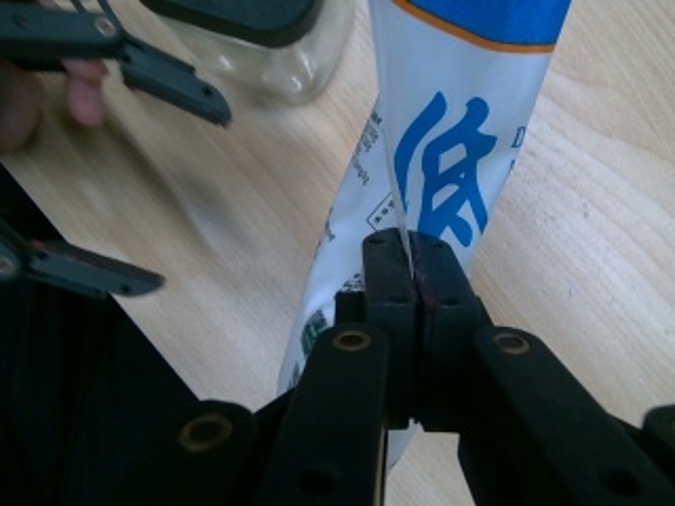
Hey, which is nearer the camera, the point at [277, 144] or the point at [376, 245]?

The point at [376, 245].

Hey, which is nearer the camera, the point at [553, 171] or the point at [488, 420]?

The point at [488, 420].

Hey, which is nearer the camera, the point at [425, 207] or the point at [357, 135]?

The point at [425, 207].

